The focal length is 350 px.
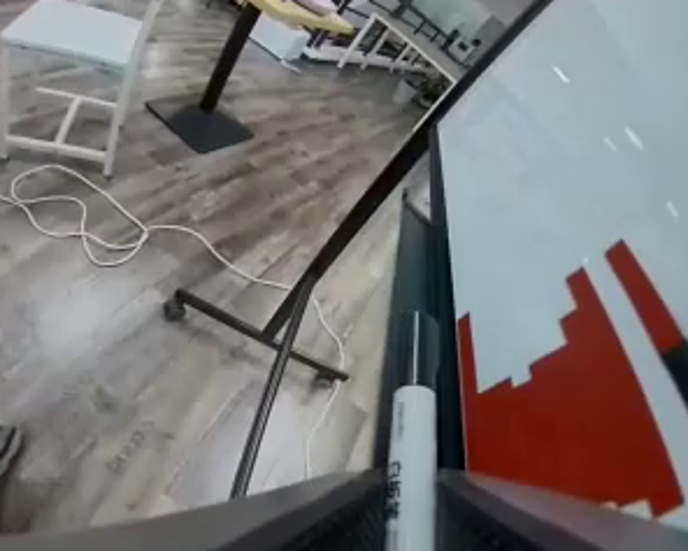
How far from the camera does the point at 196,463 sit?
2.675 feet

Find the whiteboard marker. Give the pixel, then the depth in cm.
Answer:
(403,545), 9.5 cm

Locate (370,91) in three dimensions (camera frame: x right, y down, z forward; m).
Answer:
(0.235, -1.960, 3.558)

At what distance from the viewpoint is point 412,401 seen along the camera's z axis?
0.405ft

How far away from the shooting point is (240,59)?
2.35 m

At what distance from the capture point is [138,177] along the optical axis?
1258 mm

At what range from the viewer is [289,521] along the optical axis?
0.07 metres

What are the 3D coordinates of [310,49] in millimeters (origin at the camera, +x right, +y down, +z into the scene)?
(-371, -2092, 3046)

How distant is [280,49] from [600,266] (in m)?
3.28

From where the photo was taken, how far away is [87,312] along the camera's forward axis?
0.89 m

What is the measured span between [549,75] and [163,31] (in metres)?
2.65

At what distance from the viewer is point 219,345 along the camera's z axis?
1056 mm

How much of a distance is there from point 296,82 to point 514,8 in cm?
307.7

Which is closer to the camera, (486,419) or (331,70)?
(486,419)

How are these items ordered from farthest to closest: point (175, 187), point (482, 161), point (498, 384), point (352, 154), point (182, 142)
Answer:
point (352, 154)
point (182, 142)
point (175, 187)
point (482, 161)
point (498, 384)

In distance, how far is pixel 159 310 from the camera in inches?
40.01

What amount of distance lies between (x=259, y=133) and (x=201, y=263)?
998 millimetres

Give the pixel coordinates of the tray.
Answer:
(424, 289)

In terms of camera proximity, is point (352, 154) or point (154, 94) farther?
point (352, 154)
